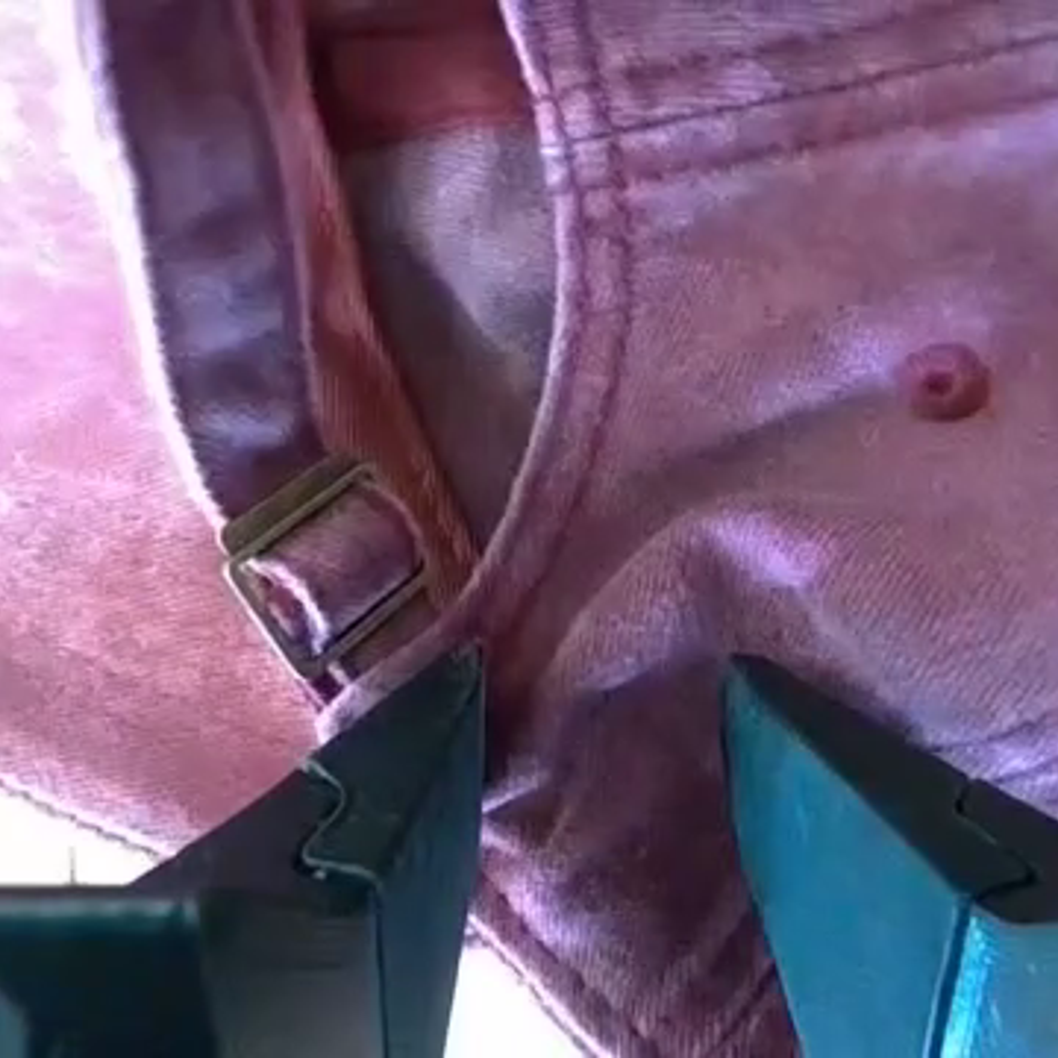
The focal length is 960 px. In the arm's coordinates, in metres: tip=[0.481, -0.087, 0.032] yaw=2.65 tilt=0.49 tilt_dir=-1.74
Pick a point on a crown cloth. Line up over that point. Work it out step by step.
Crown cloth: at (603, 809)
Spot straight below the gripper: (630, 699)
Error right in the image: about -0.004 m
Error up in the image: about -0.014 m
Image right, in the arm's axes = (cos(yaw), sin(yaw)) = (cos(2.65), sin(2.65)) = (-0.882, 0.472)
Image up, in the arm's axes = (-sin(yaw), cos(yaw)) = (-0.472, -0.882)
Move = error right * image right + error up * image up = -0.004 * (-0.882, 0.472) + (-0.014) * (-0.472, -0.882) = (0.010, 0.010) m
Goal = tip + move = (0.481, -0.087) + (0.010, 0.010) = (0.491, -0.077) m
Distance to move = sqrt(0.010^2 + 0.010^2) = 0.014 m
Already lined up (within 0.02 m)? 0.014 < 0.02, so yes
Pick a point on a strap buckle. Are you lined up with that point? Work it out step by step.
Strap buckle: at (324, 565)
Spot straight below the gripper: (630, 699)
Error right in the image: about -0.037 m
Error up in the image: about 0.016 m
Image right, in the arm's axes = (cos(yaw), sin(yaw)) = (cos(2.65), sin(2.65)) = (-0.882, 0.472)
Image up, in the arm's axes = (-sin(yaw), cos(yaw)) = (-0.472, -0.882)
Move = error right * image right + error up * image up = -0.037 * (-0.882, 0.472) + 0.016 * (-0.472, -0.882) = (0.025, -0.032) m
Goal = tip + move = (0.481, -0.087) + (0.025, -0.032) = (0.506, -0.119) m
Distance to move = sqrt(0.025^2 + (-0.032)^2) = 0.041 m
Lined up (within 0.02 m)? 0.041 >= 0.02, so no
